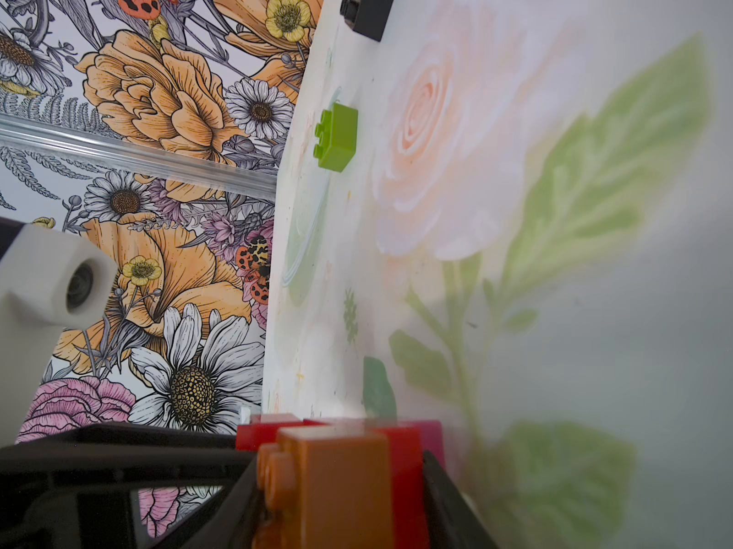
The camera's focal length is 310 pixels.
What's the range from the camera to the orange-brown brick at (335,479), in centimetres? No need to be exact.

The depth is 7 cm.

Where along the depth axis is the lime-green brick at (337,137), counting from the camera, in centimetres? No need to be exact.

Approximately 22 cm.

Along the viewing direction, how far away is pixel (540,189), in centimetres? No need to be exact.

Its depth is about 9 cm.

If I drew a straight line from the lime-green brick at (337,137) to the orange-brown brick at (335,479), how long would it be, in centimetres? No need to be exact.

Around 21 cm.

How far does pixel (468,269) lie from the point of view of this shot, in centimetres? No need to be exact.

11 cm or so.

Please report the distance between the lens and pixel (507,282). Answer in centimetres. No need to be exact.

Pixel (507,282) sits about 9 cm away.

Tell me how far into the scene pixel (148,291) sits, measured from the camera. Answer in centimetres. No need to be exact.

The depth is 57 cm.

